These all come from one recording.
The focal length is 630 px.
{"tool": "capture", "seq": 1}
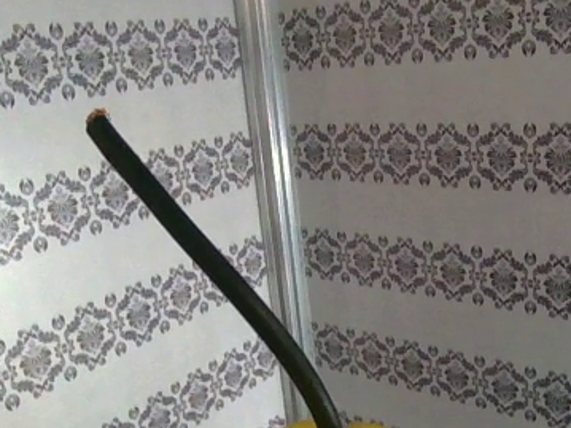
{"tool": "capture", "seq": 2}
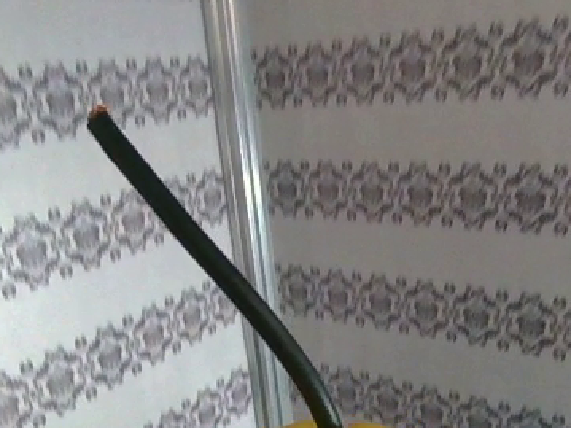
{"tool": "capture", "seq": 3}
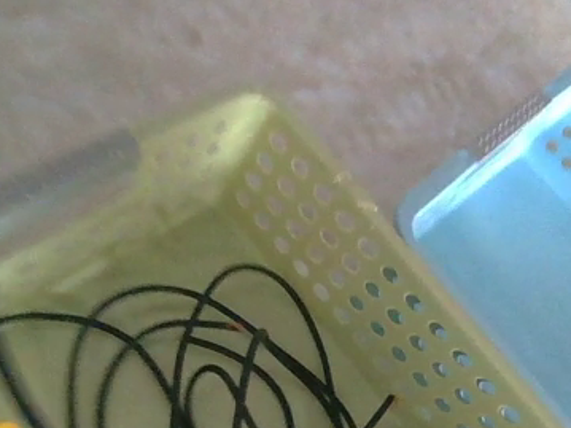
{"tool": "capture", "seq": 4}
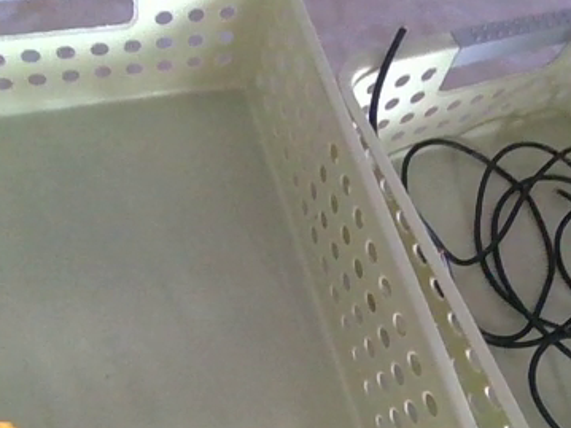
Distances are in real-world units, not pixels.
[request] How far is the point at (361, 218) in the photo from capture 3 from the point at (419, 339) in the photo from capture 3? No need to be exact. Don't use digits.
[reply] six centimetres
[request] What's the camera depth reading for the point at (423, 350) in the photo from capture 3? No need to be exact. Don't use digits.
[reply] twenty-seven centimetres
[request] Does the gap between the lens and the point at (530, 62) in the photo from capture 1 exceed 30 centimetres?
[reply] yes
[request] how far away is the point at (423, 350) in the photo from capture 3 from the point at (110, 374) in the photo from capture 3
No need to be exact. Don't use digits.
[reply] thirteen centimetres
